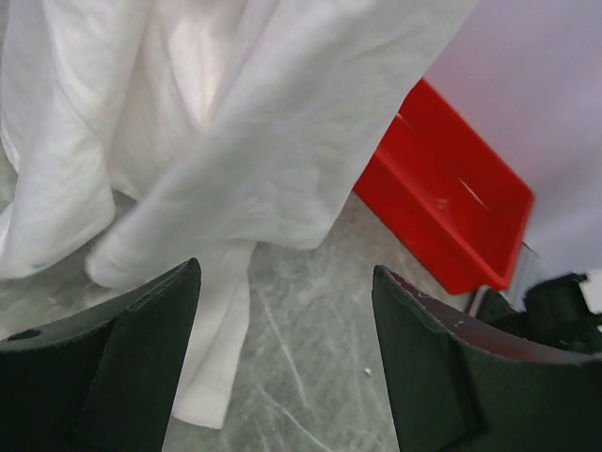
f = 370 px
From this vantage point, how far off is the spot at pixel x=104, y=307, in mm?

The depth is 97 mm.

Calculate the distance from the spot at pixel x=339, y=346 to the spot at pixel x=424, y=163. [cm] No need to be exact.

approx 39 cm

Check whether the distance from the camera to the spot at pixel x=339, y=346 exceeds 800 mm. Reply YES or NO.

NO

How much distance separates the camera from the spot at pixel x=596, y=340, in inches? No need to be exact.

14 in, roughly.

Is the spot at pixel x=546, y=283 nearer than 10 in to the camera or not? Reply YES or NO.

NO

